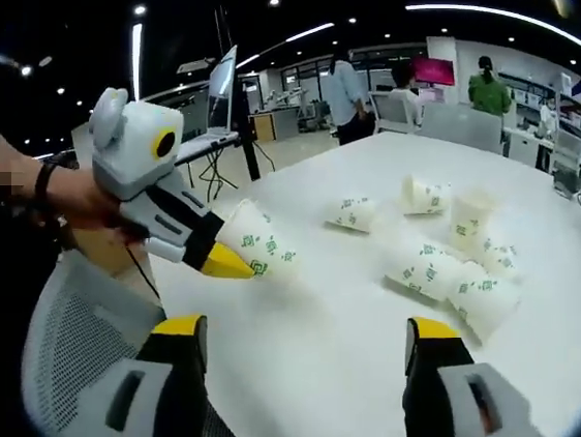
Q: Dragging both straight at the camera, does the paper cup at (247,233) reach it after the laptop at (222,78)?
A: No
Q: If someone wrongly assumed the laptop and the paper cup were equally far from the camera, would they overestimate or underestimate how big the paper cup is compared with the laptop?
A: Overestimate
